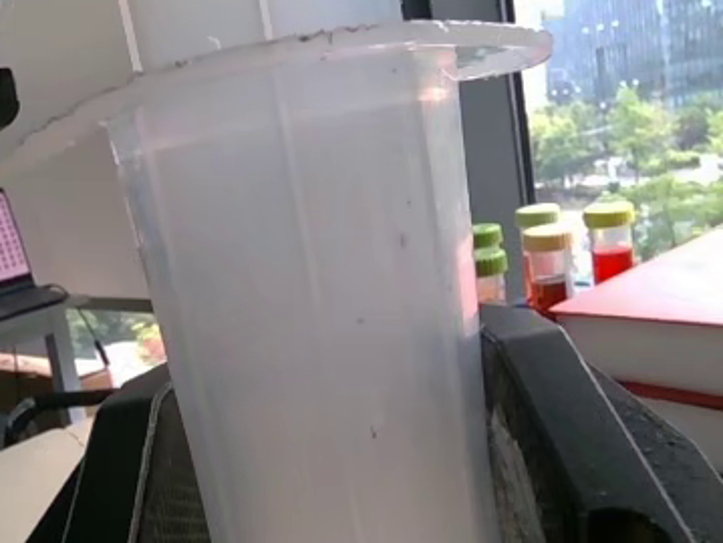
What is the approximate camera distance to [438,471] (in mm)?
82

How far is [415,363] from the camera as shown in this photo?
0.257 ft

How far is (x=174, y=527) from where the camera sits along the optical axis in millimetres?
76

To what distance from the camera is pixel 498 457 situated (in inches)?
3.39

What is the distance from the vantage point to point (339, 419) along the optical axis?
77mm

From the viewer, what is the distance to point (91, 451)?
0.077 metres

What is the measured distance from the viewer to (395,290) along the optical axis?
3.02 inches

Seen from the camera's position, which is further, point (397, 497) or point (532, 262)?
point (532, 262)

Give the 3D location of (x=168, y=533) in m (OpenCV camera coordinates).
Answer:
(-0.019, 0.025, 0.074)

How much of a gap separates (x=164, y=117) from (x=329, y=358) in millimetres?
27

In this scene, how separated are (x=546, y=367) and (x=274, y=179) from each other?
0.032 m

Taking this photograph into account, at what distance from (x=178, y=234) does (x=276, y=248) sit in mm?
10

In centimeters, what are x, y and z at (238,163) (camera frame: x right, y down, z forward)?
(-1.1, -1.0, 7.3)

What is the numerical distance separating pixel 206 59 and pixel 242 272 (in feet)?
0.064

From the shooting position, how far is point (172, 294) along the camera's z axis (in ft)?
0.262

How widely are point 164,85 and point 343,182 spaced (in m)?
0.019

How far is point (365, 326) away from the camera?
7.6cm

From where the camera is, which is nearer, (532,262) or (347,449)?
(347,449)

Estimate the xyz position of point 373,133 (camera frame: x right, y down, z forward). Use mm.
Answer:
(1, -12, 74)

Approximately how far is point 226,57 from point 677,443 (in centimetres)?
5.0

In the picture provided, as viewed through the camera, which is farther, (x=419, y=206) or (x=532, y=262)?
(x=532, y=262)
